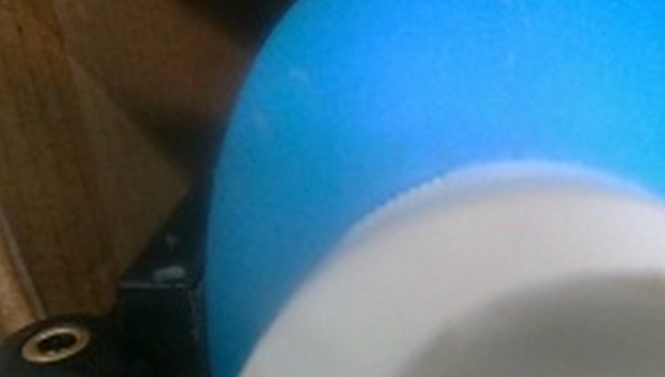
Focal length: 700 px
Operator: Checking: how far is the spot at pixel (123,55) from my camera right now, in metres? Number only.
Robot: 0.103
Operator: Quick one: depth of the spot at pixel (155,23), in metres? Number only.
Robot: 0.115
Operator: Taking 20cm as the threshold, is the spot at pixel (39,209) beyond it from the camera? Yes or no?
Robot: No.
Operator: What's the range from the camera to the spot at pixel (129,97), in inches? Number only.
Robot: 4.1
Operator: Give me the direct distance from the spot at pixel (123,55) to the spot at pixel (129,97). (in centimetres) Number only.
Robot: 0.6
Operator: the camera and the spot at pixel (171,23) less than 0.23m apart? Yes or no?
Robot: Yes.
